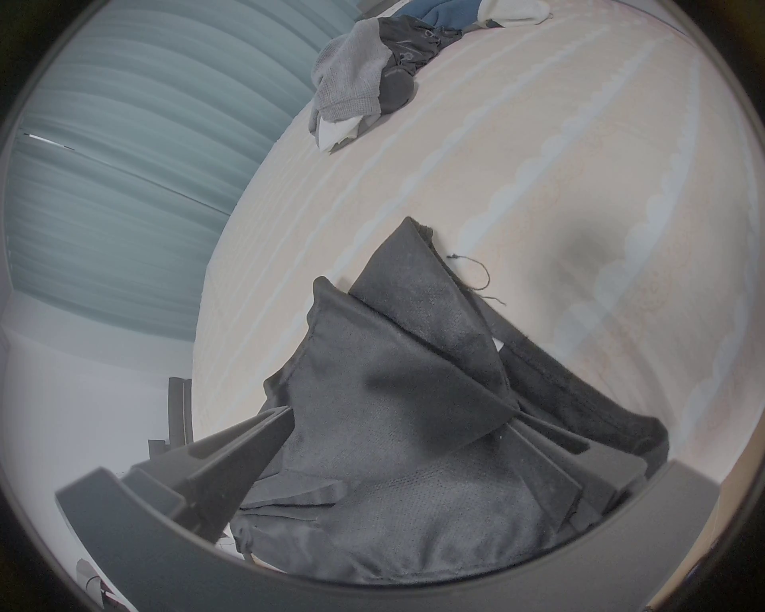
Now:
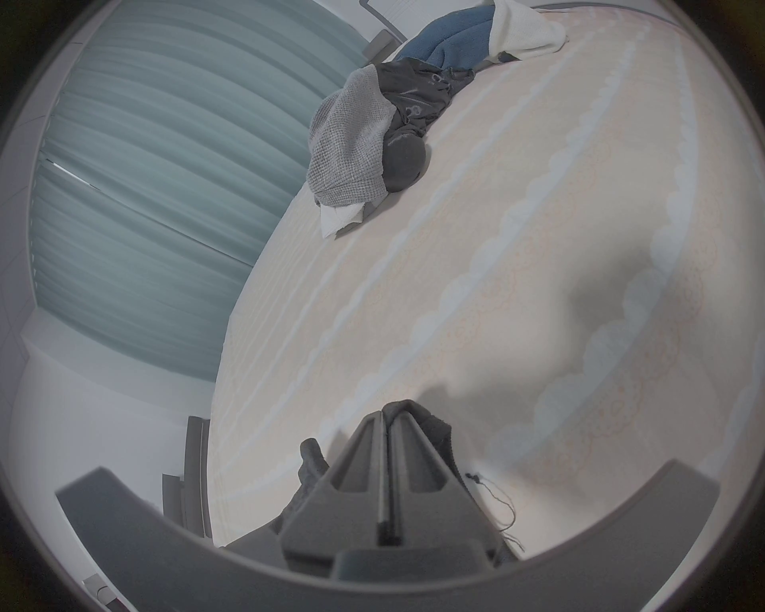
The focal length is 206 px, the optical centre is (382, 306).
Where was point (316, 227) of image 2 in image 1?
[310, 150]
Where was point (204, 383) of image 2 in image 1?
[182, 343]
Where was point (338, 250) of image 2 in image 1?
[334, 160]
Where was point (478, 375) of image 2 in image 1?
[448, 195]
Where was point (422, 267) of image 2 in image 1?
[408, 151]
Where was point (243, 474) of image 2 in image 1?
[232, 389]
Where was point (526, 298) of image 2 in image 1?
[478, 152]
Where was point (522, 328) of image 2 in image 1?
[476, 166]
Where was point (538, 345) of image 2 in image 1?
[486, 172]
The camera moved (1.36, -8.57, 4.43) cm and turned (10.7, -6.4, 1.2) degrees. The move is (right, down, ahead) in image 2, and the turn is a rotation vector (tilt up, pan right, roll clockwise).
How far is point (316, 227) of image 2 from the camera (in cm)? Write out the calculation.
In image 1: (310, 150)
Lens distortion: too large to triangulate
Depth by eye ~ 36.5 cm
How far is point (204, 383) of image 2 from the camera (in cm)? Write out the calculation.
In image 1: (182, 343)
Lens distortion: too large to triangulate
Depth by eye ~ 181.5 cm
